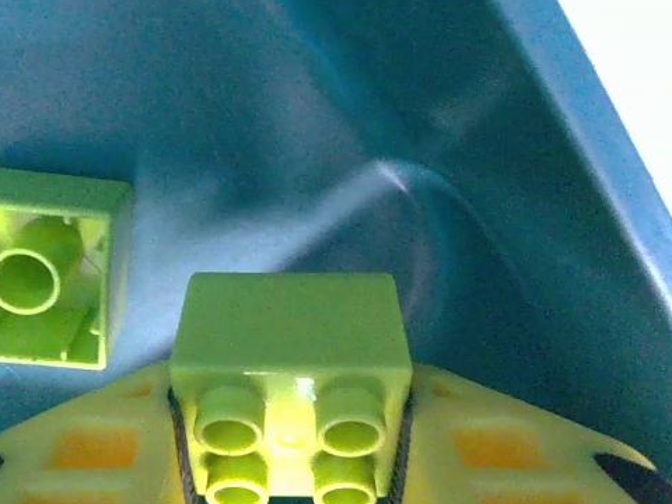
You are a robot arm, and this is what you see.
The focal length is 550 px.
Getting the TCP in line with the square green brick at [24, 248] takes 4.8cm left and 2.1cm up.
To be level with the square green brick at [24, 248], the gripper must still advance 1.4cm.
